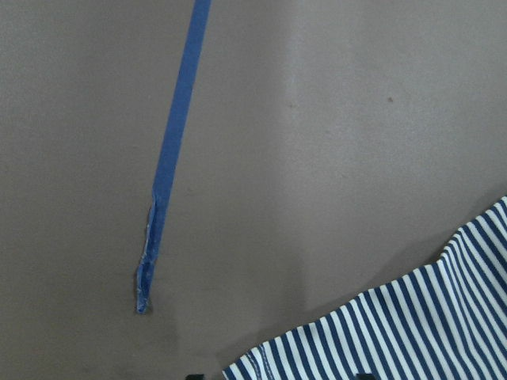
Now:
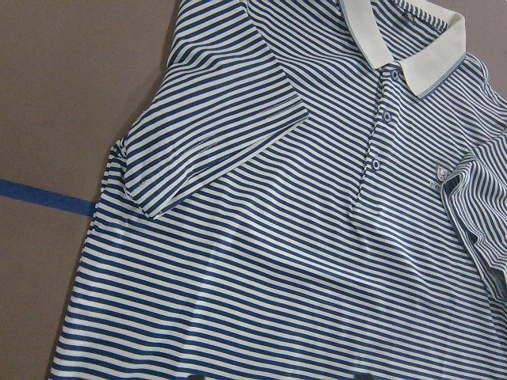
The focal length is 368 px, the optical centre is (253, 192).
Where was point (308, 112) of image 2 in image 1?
out of view
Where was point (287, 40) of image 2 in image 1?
out of view
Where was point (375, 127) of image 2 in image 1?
out of view
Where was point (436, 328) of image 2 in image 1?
out of view
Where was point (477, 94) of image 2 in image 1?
out of view
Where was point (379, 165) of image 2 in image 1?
out of view
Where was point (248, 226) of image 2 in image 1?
out of view
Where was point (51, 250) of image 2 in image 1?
out of view
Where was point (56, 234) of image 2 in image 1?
out of view
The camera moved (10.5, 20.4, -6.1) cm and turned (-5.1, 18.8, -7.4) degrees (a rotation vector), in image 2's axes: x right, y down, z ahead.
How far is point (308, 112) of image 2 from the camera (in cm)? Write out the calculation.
In image 1: out of view, so can't triangulate
Depth ≈ 33.2 cm
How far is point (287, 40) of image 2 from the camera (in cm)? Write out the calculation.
In image 1: out of view, so can't triangulate
Depth ≈ 33.4 cm
